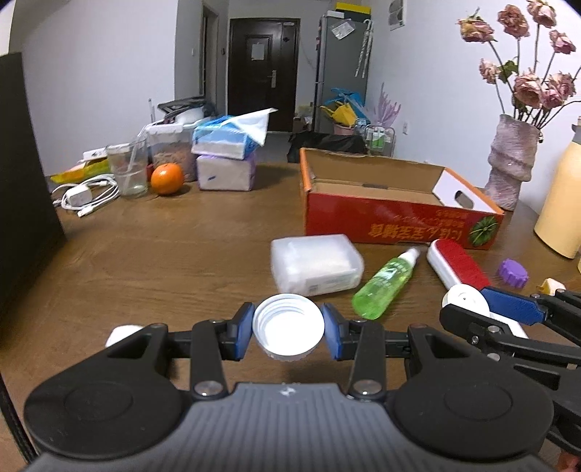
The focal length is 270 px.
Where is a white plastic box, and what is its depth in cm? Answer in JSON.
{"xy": [316, 265], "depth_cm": 26.0}
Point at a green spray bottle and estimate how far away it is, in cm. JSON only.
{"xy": [387, 285], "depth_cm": 25.1}
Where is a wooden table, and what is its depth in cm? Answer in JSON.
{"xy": [174, 254], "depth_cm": 32.2}
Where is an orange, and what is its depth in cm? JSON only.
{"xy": [166, 178], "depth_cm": 44.6}
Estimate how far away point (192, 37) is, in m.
2.283
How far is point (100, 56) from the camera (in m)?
1.815
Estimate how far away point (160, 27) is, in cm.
177.7
